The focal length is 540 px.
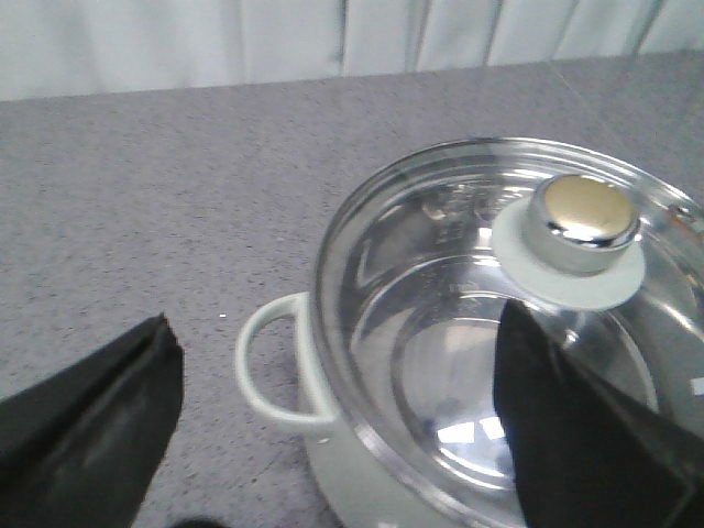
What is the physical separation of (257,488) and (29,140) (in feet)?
1.440

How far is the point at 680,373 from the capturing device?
1.008 feet

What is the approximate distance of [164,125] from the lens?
587 mm

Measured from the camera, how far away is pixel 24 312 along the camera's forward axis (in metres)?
0.416

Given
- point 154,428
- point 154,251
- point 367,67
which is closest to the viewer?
point 154,428

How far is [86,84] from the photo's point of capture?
2.021 ft

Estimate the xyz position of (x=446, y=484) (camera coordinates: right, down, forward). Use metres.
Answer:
(0.036, 0.094, 0.207)

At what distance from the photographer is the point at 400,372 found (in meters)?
0.333

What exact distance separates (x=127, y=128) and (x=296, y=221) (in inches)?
9.19

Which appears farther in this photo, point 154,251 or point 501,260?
point 154,251

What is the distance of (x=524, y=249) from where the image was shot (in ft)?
0.801

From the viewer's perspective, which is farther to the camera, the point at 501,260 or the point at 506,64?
the point at 506,64

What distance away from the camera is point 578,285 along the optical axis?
0.764ft

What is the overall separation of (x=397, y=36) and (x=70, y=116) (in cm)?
38.1

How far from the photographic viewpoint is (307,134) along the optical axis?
0.587 meters

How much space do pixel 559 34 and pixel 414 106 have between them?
0.750 feet

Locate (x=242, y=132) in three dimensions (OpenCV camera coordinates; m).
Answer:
(-0.119, -0.116, 0.585)

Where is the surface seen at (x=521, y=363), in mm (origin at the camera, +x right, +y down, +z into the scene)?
(33, 24, 106)

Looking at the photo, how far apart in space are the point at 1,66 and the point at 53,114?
0.069 meters

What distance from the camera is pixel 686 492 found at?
0.064 m

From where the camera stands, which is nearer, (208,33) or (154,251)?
(154,251)

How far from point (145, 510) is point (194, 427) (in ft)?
0.179

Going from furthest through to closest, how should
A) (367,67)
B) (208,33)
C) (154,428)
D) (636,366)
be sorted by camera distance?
(367,67), (208,33), (636,366), (154,428)
